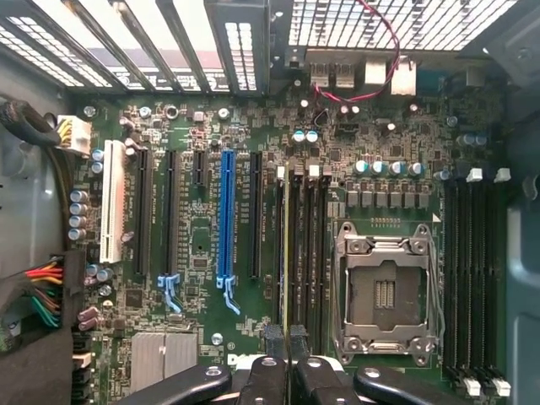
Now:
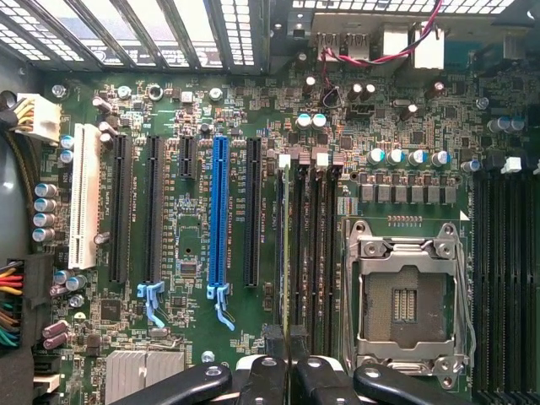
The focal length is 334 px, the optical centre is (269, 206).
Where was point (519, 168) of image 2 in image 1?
[480, 177]
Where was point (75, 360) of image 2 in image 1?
[104, 341]
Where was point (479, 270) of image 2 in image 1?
[448, 264]
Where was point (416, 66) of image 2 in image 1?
[392, 93]
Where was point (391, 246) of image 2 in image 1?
[373, 244]
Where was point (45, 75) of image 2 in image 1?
[78, 97]
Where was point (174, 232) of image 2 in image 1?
[188, 232]
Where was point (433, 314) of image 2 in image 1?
[409, 301]
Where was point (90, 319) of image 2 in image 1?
[117, 306]
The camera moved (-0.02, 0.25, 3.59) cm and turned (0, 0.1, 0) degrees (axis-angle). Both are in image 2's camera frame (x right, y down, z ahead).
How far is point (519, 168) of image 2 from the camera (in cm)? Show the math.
Same point in image 1: (480, 177)
Lens distortion: small
Without the rotation = (480, 177) rotated by (0, -0.1, 0) degrees = (479, 177)
Parallax in x = 479 - 519 = -40 px
Pixels from centre = 479 - 269 = 210 px
Depth = (focal length × move right - pixels from centre × move ahead) / parallax = (334 × (-0.02) - 210 × 3.59) / (-40) = (-6.68 - 753.9) / (-40) = -760.58 / (-40) = 19.0 cm
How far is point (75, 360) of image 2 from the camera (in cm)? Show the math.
Same point in image 1: (104, 341)
Lens distortion: small
Without the rotation = (104, 341) rotated by (0, -0.1, 0) degrees = (103, 341)
Parallax in x = 103 - 75 = 28 px
Pixels from centre = 103 - 269 = -166 px
Depth = (focal length × move right - pixels from centre × move ahead) / parallax = (334 × (-0.02) - (-166) × 3.59) / 28 = (-6.68 - (-595.94)) / 28 = 589.26 / 28 = 21.0 cm
